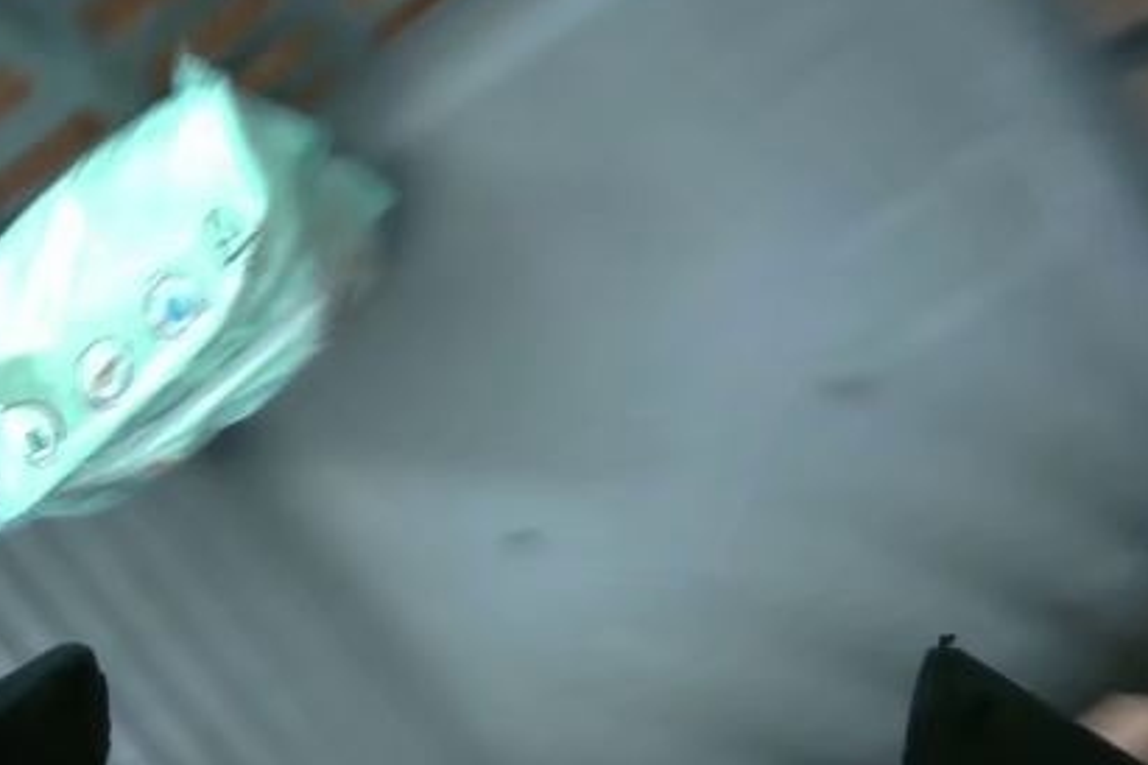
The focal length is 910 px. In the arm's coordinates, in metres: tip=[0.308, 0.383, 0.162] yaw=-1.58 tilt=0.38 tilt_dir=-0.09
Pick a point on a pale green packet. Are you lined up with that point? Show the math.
Pale green packet: pixel (129, 322)
Going straight down, the gripper lands at: (474, 470)
Error right in the image ≈ -0.062 m
Error up in the image ≈ 0.038 m
Image right, in the arm's axes = (cos(yaw), sin(yaw)) = (cos(-1.58), sin(-1.58)) = (-0.009, -1.000)
Image up, in the arm's axes = (-sin(yaw), cos(yaw)) = (1.000, -0.009)
Move = error right × image right + error up × image up = -0.062 × (-0.009, -1.000) + 0.038 × (1.000, -0.009) = (0.039, 0.062) m
New position = tip + move = (0.308, 0.383) + (0.039, 0.062) = (0.347, 0.445) m
Length of the move = √(0.039² + 0.062²) = 0.073 m
Lined up (within 0.02 m)? 0.073 ≥ 0.02, so no
